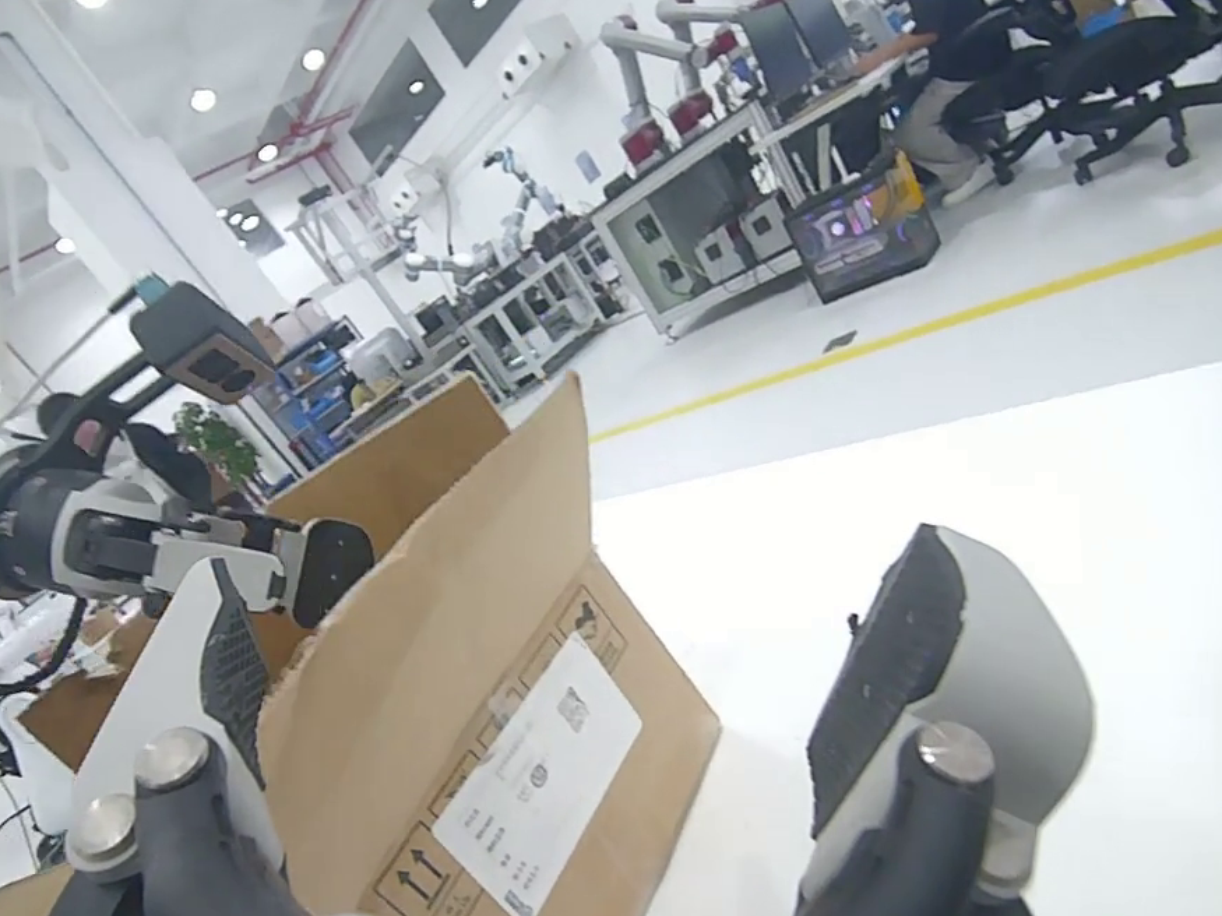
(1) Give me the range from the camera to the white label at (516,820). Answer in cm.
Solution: Roughly 31.1 cm.
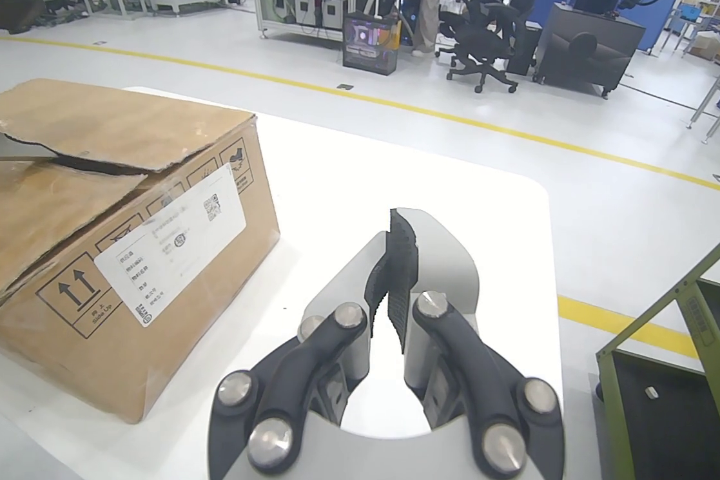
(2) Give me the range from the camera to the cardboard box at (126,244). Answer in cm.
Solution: Roughly 20.3 cm.
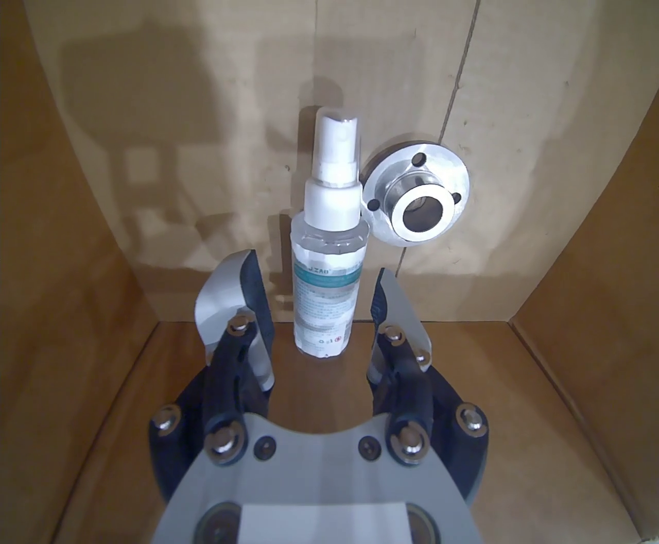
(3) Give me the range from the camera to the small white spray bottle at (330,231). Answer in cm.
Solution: Roughly 11.3 cm.
